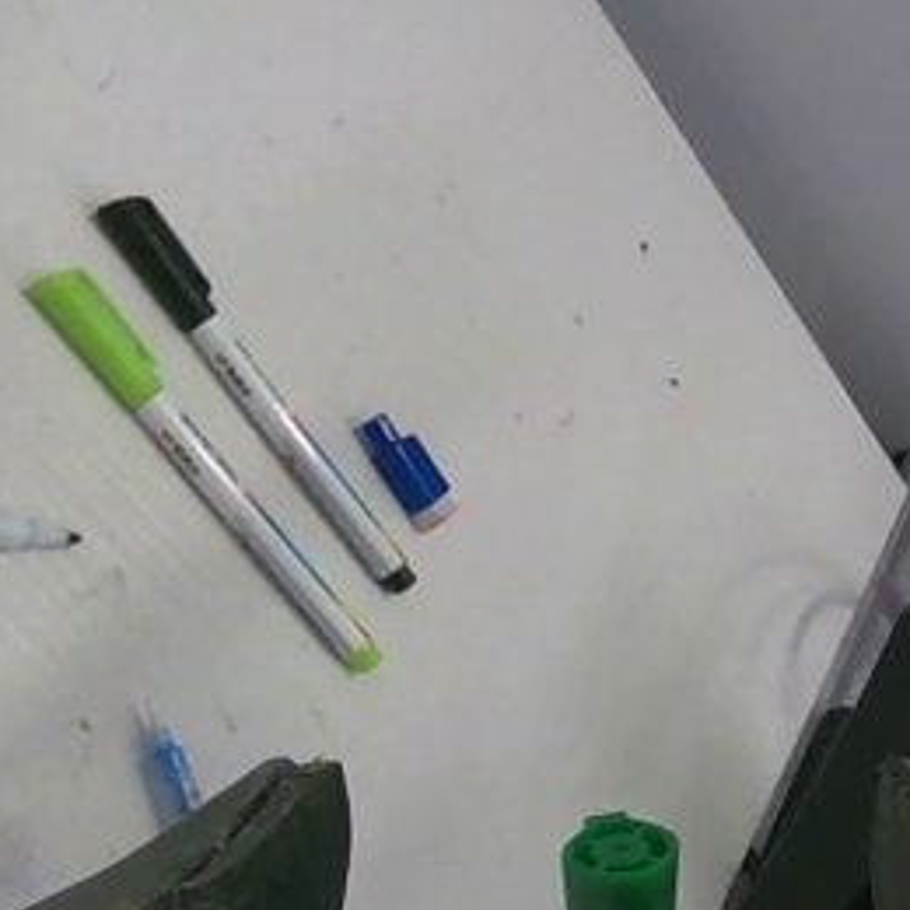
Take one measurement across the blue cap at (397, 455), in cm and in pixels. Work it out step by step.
Actual size ≈ 3.5 cm
Endpoints: (372, 417), (433, 507)
Apparent size = sqrt((433 - 372)^2 + (507 - 417)^2) = 109 px
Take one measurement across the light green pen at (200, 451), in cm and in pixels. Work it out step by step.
Actual size ≈ 13.9 cm
Endpoints: (50, 276), (381, 661)
Apparent size = sqrt((381 - 50)^2 + (661 - 276)^2) = 508 px
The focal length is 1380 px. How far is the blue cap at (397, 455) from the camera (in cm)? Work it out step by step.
Distance = focal length * actual size / apparent size = 1380 * 3.5 / 109 = 44.3 cm
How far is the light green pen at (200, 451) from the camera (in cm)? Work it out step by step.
Distance = focal length * actual size / apparent size = 1380 * 13.9 / 508 = 37.8 cm
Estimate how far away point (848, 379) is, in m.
0.735
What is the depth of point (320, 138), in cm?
46.7
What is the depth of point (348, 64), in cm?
48.8
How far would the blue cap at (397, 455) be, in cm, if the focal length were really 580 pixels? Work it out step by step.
Distance = focal length * actual size / apparent size = 580 * 3.5 / 109 = 18.6 cm
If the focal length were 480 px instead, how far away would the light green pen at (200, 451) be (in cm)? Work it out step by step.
Distance = focal length * actual size / apparent size = 480 * 13.9 / 508 = 13.1 cm
